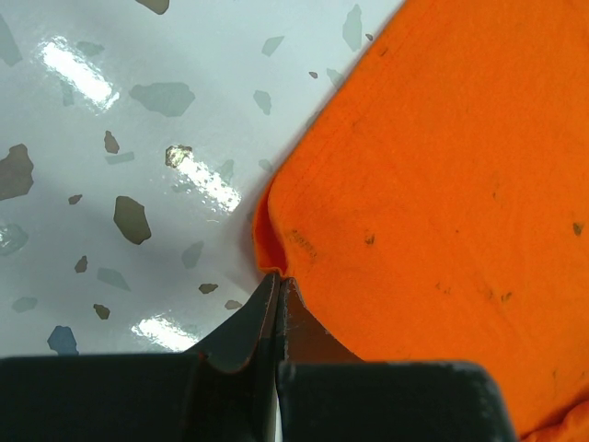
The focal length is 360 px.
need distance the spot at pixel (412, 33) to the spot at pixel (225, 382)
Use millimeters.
217 millimetres
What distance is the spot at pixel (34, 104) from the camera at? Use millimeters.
127 millimetres
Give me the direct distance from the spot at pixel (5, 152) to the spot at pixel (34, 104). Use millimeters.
20 millimetres
